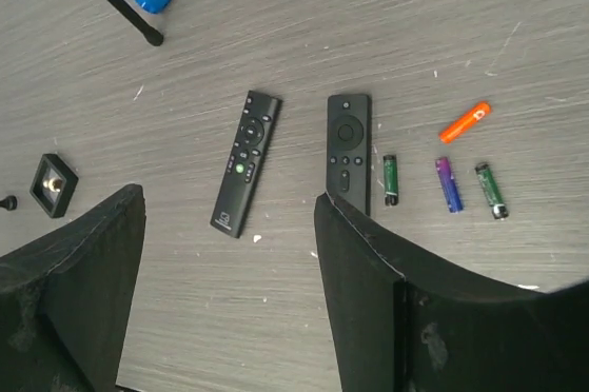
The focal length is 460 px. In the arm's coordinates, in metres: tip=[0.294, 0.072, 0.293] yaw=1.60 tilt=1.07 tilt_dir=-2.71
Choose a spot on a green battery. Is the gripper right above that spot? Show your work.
Green battery: pixel (483, 170)
Spot straight below the gripper: (432, 178)
Gap right in the image ≈ 0.039 m
Gap up in the image ≈ 0.007 m
Image right, in the arm's axes = (cos(yaw), sin(yaw)) = (cos(1.60), sin(1.60)) = (-0.029, 1.000)
Image up, in the arm's axes = (-sin(yaw), cos(yaw)) = (-1.000, -0.029)
Move = gap right * image right + gap up * image up = 0.039 * (-0.029, 1.000) + 0.007 * (-1.000, -0.029) = (-0.008, 0.039) m
New position = tip + move = (0.294, 0.072) + (-0.008, 0.039) = (0.286, 0.111) m
Distance to move = sqrt((-0.008)^2 + 0.039^2) = 0.040 m
Lined up (within 0.02 m)? 0.040 >= 0.02, so no
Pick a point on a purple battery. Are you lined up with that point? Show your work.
Purple battery: pixel (442, 164)
Spot straight below the gripper: (432, 178)
Gap right in the image ≈ 0.008 m
Gap up in the image ≈ 0.012 m
Image right, in the arm's axes = (cos(yaw), sin(yaw)) = (cos(1.60), sin(1.60)) = (-0.029, 1.000)
Image up, in the arm's axes = (-sin(yaw), cos(yaw)) = (-1.000, -0.029)
Move = gap right * image right + gap up * image up = 0.008 * (-0.029, 1.000) + 0.012 * (-1.000, -0.029) = (-0.012, 0.008) m
New position = tip + move = (0.294, 0.072) + (-0.012, 0.008) = (0.282, 0.080) m
Distance to move = sqrt((-0.012)^2 + 0.008^2) = 0.014 m
Lined up (within 0.02 m)? 0.014 < 0.02, so yes
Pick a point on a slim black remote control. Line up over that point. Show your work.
Slim black remote control: pixel (262, 106)
Spot straight below the gripper: (432, 178)
Gap right in the image ≈ -0.156 m
Gap up in the image ≈ 0.070 m
Image right, in the arm's axes = (cos(yaw), sin(yaw)) = (cos(1.60), sin(1.60)) = (-0.029, 1.000)
Image up, in the arm's axes = (-sin(yaw), cos(yaw)) = (-1.000, -0.029)
Move = gap right * image right + gap up * image up = -0.156 * (-0.029, 1.000) + 0.070 * (-1.000, -0.029) = (-0.065, -0.158) m
New position = tip + move = (0.294, 0.072) + (-0.065, -0.158) = (0.229, -0.086) m
Distance to move = sqrt((-0.065)^2 + (-0.158)^2) = 0.171 m
Already lined up (within 0.02 m)? 0.171 >= 0.02, so no
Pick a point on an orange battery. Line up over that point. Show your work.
Orange battery: pixel (479, 112)
Spot straight below the gripper: (432, 178)
Gap right in the image ≈ 0.038 m
Gap up in the image ≈ 0.052 m
Image right, in the arm's axes = (cos(yaw), sin(yaw)) = (cos(1.60), sin(1.60)) = (-0.029, 1.000)
Image up, in the arm's axes = (-sin(yaw), cos(yaw)) = (-1.000, -0.029)
Move = gap right * image right + gap up * image up = 0.038 * (-0.029, 1.000) + 0.052 * (-1.000, -0.029) = (-0.053, 0.036) m
New position = tip + move = (0.294, 0.072) + (-0.053, 0.036) = (0.241, 0.108) m
Distance to move = sqrt((-0.053)^2 + 0.036^2) = 0.064 m
Already lined up (within 0.02 m)? 0.064 >= 0.02, so no
